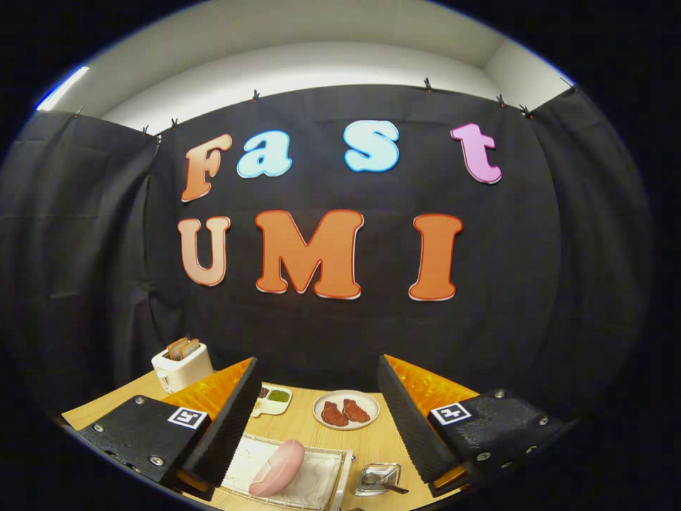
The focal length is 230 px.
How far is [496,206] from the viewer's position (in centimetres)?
62.3

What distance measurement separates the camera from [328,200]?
70.7cm

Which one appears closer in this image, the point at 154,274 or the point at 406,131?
the point at 406,131

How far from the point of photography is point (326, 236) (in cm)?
70.2

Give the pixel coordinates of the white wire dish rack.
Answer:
(328, 490)

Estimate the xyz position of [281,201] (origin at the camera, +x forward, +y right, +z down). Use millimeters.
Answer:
(732, -190, -205)

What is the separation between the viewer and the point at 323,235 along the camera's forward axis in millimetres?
704

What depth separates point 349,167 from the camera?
695mm

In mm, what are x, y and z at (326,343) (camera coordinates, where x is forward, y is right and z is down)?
(711, -40, 332)

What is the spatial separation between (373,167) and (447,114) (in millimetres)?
423

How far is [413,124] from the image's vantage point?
0.66m

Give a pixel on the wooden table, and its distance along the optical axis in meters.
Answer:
(299, 426), 0.454 meters

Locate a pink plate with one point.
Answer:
(277, 468)

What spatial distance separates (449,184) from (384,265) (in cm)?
36.4

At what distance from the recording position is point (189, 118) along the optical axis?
2.870 feet

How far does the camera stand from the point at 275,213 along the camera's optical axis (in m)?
0.73

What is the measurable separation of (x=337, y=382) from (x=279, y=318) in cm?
33.9

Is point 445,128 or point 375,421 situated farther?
point 445,128

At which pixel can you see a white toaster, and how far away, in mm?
(181, 365), 472 mm

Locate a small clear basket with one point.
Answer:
(376, 478)

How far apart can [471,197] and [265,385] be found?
96.3 centimetres

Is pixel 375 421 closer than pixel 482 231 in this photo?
Yes
